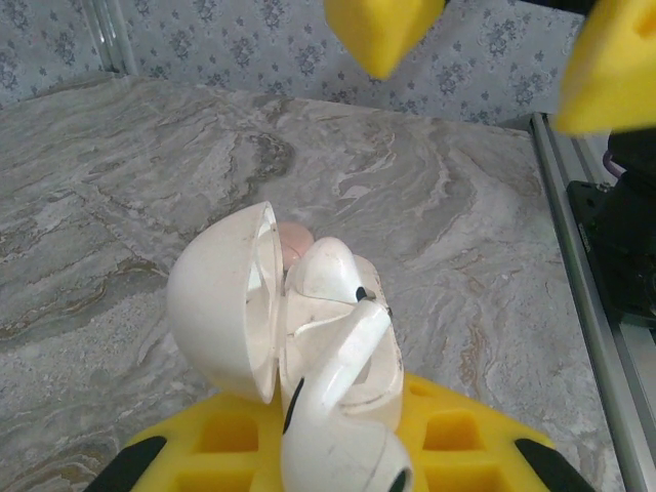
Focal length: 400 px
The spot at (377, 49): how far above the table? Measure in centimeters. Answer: 21.7 cm
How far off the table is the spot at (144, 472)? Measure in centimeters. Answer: 17.9 cm
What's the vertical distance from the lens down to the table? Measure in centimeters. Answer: 23.9 cm
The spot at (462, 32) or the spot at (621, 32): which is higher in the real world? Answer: the spot at (621, 32)
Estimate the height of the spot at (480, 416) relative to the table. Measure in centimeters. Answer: 17.4 cm
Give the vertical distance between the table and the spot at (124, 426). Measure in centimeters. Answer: 0.0 cm
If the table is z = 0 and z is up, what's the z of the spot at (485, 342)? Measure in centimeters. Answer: 0.0 cm
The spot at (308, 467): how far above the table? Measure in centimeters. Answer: 18.8 cm
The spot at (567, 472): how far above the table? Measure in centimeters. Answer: 18.2 cm
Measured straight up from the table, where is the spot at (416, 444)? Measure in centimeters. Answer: 17.7 cm
